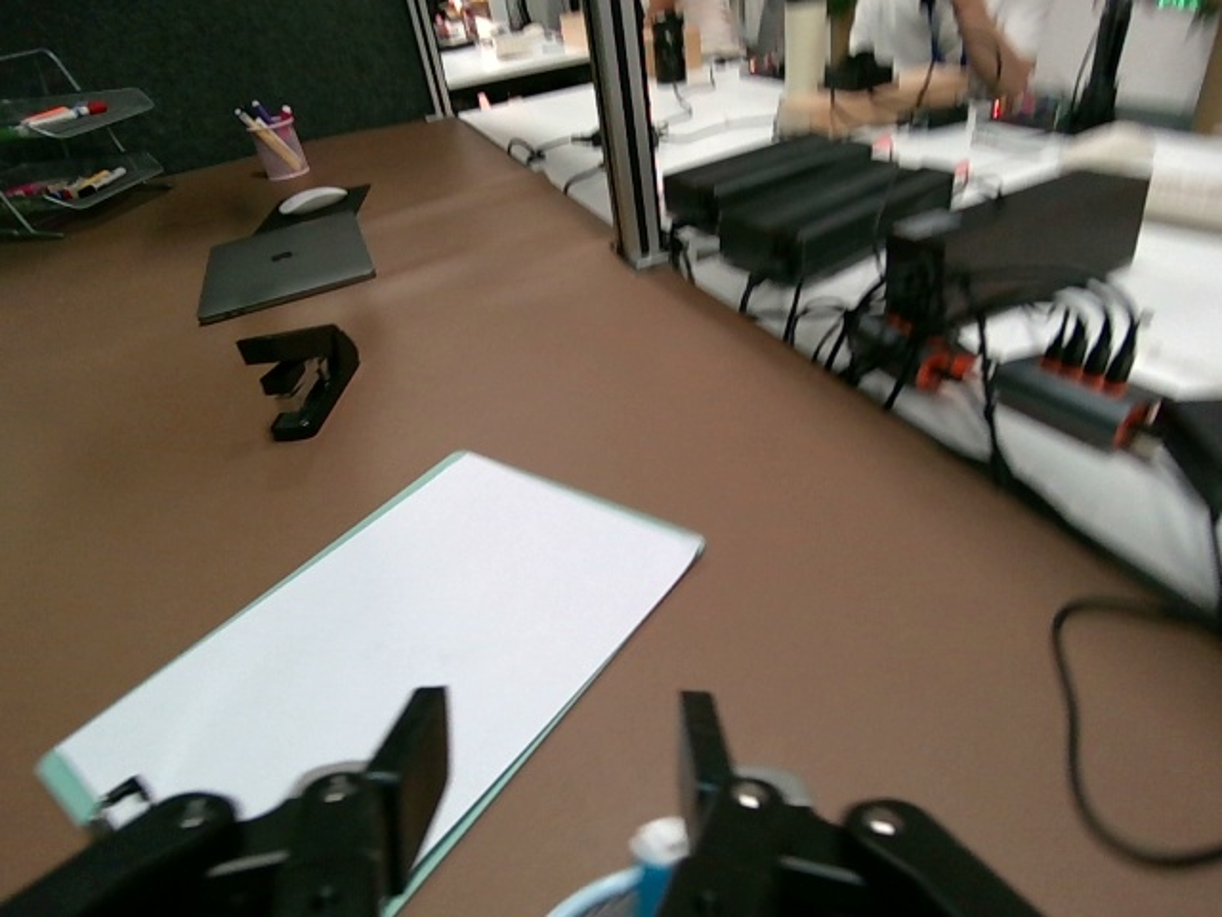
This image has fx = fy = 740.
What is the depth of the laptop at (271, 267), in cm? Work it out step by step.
Physical span ≈ 21.2 cm
Edge pixels: (203, 287), (363, 242)
Apparent span = √((363 − 203)² + (287 − 242)²) = 166 px
Depth = focal length × physical span / apparent span = 740 × 21.2 / 166 = 94.5 cm
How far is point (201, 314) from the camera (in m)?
0.874
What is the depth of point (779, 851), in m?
0.103
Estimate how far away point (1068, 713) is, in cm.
32.4
